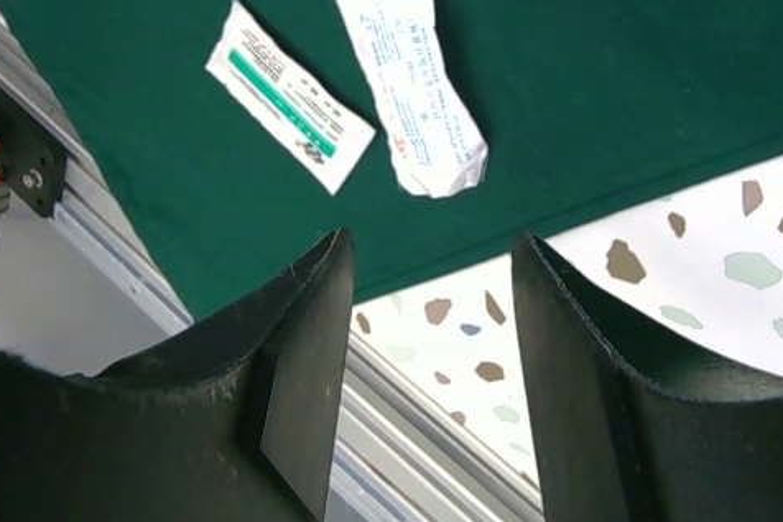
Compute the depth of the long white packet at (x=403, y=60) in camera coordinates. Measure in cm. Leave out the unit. 25.8
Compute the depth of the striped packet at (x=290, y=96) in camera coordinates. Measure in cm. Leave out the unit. 30.7
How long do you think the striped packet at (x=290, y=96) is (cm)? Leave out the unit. 9.3
